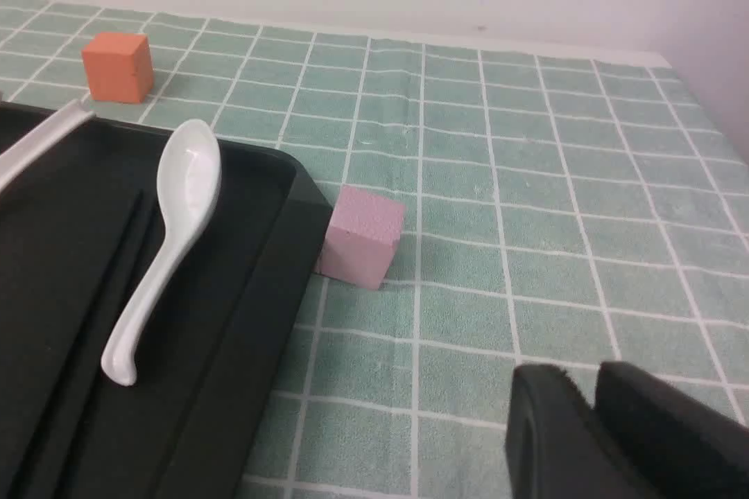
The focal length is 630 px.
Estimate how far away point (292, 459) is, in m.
0.246
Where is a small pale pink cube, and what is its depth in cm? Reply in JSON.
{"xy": [362, 238], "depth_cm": 28.8}
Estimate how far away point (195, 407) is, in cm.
23.1
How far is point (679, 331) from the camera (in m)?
0.304
